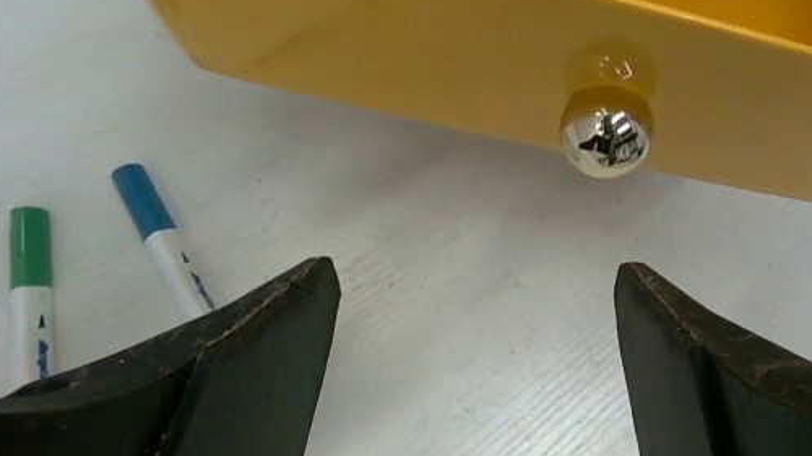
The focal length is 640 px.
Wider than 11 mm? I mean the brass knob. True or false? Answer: true
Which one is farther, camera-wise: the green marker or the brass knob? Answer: green marker
